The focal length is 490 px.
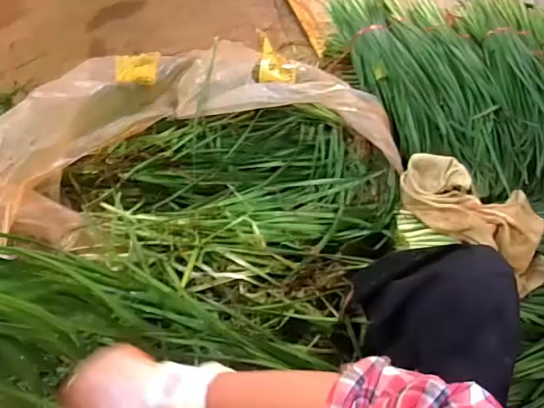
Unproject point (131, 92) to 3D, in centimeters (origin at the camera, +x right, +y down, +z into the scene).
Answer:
(-21.4, -18.3, 74.5)

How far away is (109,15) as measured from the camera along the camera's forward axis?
3.588 ft

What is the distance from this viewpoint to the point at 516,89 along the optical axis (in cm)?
82.0

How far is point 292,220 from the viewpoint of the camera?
0.717 metres

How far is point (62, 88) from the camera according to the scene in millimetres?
659

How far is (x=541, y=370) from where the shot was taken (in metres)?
0.648

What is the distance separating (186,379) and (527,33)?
3.351 ft

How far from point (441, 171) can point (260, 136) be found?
29.1 centimetres

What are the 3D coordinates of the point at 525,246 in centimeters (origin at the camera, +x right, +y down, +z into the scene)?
(40.4, 4.2, 68.4)

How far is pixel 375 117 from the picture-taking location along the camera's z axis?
2.534ft

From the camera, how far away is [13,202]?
581mm

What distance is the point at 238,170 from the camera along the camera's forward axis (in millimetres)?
745

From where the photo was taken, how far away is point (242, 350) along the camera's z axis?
579 millimetres

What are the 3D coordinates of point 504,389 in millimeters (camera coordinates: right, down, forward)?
(231, 154, 397)
